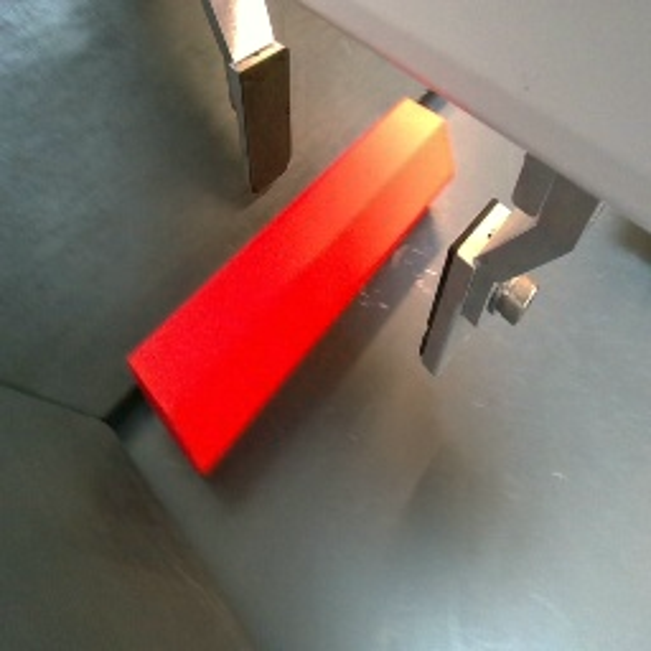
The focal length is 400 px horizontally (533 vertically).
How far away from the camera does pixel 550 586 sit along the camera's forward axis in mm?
124

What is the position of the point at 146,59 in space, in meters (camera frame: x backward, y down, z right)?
(-0.155, -0.079, -0.068)

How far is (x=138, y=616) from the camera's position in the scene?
0.10 meters

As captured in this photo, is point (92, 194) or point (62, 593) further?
point (92, 194)

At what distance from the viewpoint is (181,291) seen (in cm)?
15.8

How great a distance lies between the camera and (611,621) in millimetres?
120

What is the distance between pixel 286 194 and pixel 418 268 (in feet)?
0.22

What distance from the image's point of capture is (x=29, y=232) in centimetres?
13.4

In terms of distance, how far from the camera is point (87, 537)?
10.4 centimetres

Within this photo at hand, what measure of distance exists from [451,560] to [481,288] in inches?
2.75

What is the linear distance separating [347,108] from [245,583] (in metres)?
0.17

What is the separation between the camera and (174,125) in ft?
0.52

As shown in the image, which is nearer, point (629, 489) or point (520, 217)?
point (520, 217)

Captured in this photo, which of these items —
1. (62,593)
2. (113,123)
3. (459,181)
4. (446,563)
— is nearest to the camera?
(62,593)

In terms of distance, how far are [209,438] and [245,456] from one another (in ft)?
0.08

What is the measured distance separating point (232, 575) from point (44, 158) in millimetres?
124

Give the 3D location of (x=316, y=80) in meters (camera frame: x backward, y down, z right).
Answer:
(-0.197, -0.092, -0.001)

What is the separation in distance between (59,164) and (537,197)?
150 mm

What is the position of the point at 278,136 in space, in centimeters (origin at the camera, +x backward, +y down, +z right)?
(-15.7, -5.7, -1.5)

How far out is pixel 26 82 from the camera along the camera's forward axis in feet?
0.44

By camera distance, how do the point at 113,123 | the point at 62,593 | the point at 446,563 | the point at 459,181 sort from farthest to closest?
the point at 459,181 → the point at 113,123 → the point at 446,563 → the point at 62,593

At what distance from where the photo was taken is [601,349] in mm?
165

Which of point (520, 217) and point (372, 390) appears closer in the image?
point (520, 217)
